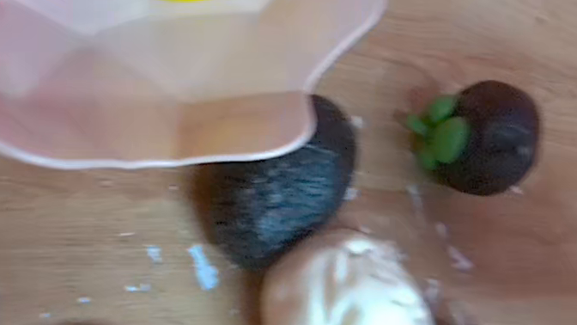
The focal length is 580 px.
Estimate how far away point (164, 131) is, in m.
0.221
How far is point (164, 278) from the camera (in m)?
0.248
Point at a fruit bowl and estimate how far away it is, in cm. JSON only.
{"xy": [92, 75], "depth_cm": 24.0}
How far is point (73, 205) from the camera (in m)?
0.237
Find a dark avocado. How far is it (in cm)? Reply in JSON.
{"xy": [281, 197], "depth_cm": 23.6}
